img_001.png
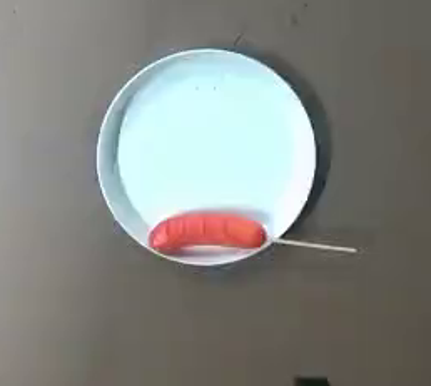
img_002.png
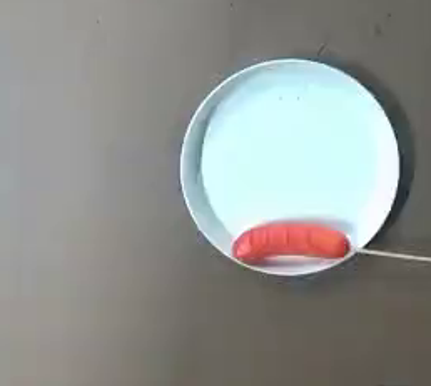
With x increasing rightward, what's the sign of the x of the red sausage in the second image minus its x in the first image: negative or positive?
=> positive
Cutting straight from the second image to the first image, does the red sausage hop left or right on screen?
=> left
